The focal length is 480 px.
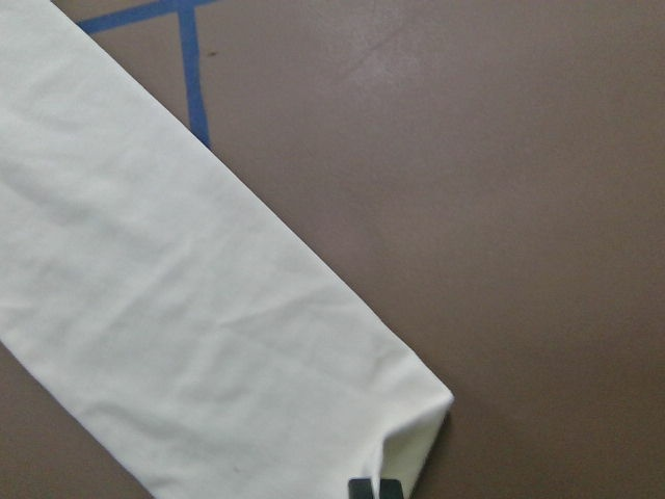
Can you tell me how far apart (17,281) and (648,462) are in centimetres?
30.4

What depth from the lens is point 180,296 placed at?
234 millimetres

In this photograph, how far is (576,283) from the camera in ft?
0.696

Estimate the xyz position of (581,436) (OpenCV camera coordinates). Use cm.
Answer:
(10.3, 7.8, 19.9)

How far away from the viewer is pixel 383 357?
21.5 centimetres

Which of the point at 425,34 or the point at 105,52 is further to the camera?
the point at 105,52

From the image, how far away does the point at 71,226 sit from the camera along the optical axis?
0.819 ft

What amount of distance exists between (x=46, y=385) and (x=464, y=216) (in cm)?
21.7

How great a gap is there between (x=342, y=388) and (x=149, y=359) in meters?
0.094

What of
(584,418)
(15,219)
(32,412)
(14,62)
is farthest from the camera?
(14,62)

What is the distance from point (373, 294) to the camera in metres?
0.223

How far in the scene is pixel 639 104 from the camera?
22.5 centimetres

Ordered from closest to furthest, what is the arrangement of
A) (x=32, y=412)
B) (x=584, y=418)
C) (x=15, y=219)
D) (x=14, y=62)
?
(x=584, y=418), (x=32, y=412), (x=15, y=219), (x=14, y=62)

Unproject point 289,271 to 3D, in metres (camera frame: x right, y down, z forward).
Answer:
(-0.021, 0.011, 0.229)

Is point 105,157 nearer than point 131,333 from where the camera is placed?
No

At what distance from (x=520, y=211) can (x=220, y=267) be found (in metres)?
0.144

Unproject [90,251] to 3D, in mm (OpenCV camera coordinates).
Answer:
(-124, 2, 245)

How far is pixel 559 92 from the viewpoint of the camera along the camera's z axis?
9.11 inches

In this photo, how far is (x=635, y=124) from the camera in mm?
223

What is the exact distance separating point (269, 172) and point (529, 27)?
0.149m

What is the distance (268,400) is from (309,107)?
0.145 metres

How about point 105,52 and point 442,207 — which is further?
point 105,52

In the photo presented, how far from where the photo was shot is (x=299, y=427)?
213mm
